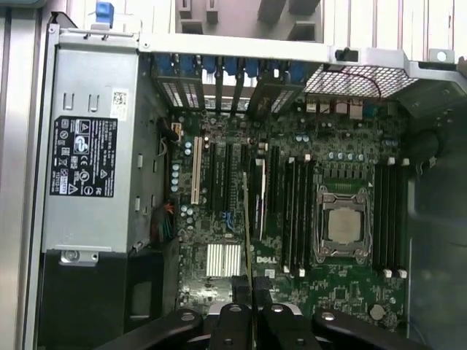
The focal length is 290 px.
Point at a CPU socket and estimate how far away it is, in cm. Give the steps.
Pixel: (343, 223)
Edge pixels: (341, 257), (344, 194)
Size in the image = √((344 − 341)² + (257 − 194)²) = 63 px
True size ≈ 8.3 cm
Depth = focal length × true size / size in the image = 290 × 8.3 / 63 = 38.2 cm
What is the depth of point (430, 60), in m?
0.261
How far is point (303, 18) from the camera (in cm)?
41.2
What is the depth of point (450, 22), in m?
0.429
